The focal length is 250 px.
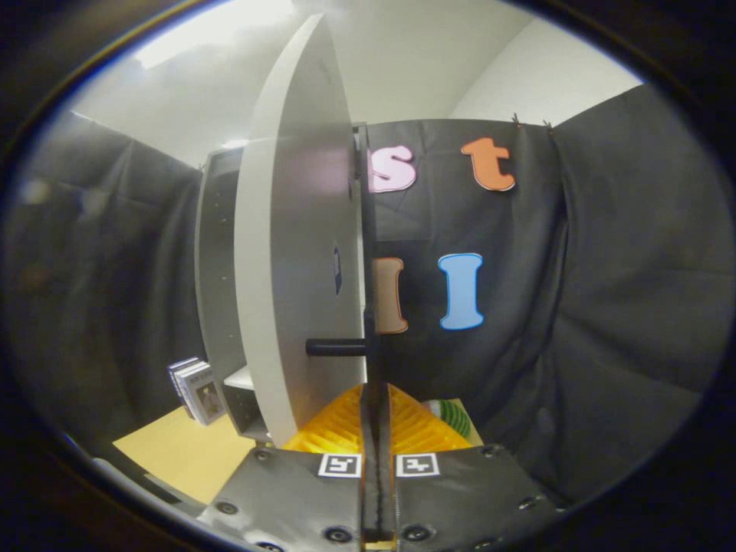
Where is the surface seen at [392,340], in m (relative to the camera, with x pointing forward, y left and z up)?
(0.953, -0.097, -0.288)

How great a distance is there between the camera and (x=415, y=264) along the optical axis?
0.911 meters

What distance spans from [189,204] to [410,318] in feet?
4.052

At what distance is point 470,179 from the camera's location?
84.1 centimetres

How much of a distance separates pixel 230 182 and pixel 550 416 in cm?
155.3

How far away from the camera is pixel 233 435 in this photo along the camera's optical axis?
1.958 feet

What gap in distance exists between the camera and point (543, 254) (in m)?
0.771

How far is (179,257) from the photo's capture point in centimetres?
95.4

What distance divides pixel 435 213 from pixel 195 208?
3.829 ft

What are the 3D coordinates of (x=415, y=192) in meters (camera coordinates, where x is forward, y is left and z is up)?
(0.894, -0.178, 0.364)

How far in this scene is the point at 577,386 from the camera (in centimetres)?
60.0

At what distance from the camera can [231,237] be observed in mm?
595

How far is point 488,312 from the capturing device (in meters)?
0.867

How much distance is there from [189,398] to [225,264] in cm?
57.0

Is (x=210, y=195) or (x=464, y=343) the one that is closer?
(x=210, y=195)

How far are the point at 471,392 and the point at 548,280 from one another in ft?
2.049

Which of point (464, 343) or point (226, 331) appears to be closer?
point (226, 331)

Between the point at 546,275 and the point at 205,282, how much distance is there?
109.8cm

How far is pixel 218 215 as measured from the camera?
539mm

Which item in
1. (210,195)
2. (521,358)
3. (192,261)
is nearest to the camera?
(210,195)

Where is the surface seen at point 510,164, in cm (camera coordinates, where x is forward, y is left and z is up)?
(79.4, -55.9, 52.1)

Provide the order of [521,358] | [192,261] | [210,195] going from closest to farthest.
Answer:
[210,195] < [521,358] < [192,261]

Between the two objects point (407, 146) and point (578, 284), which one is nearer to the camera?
point (578, 284)
